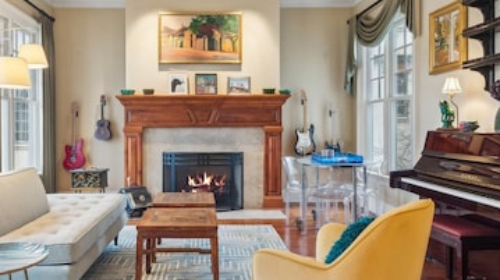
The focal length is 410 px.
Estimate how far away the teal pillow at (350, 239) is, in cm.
175.3
